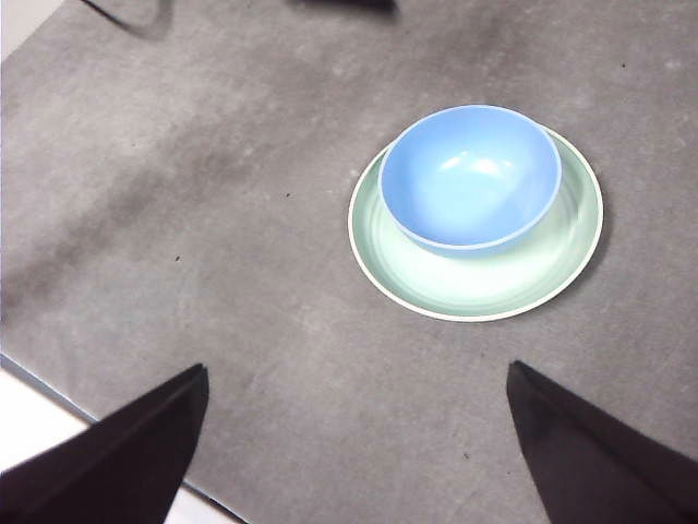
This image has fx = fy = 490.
Question: Quick one: depth of the bowl at (472, 179) in cm? Answer in a sentence.
Answer: Its depth is about 44.0cm.

Question: How far back from the lens is the spot at pixel (337, 49) in cm? Tell me briefly.
Answer: Roughly 56.6cm from the viewpoint.

Question: Please verify whether the lens is less than 20cm from the spot at pixel (542, 326). (Y/N)
Answer: N

Question: Range to the spot at pixel (474, 250) in cm? Tell me briefly.
Answer: Around 35.8cm.

Question: What's the z-distance of the spot at pixel (420, 127) from the camera in cm? Tell me briefly.
Answer: Somewhere near 41.4cm.

Question: the spot at pixel (441, 69) or the spot at pixel (581, 261) nearer to camera
Answer in a sentence.
Answer: It looks like the spot at pixel (581, 261) is nearer.

Question: Range to the spot at pixel (121, 68) in cm? Tell me briefly.
Answer: Approximately 64.3cm.

Question: Give me the direct distance from the bowl at (472, 179) to the spot at pixel (441, 69). [cm] Tell me briefly.
Answer: Around 14.9cm, point to point.

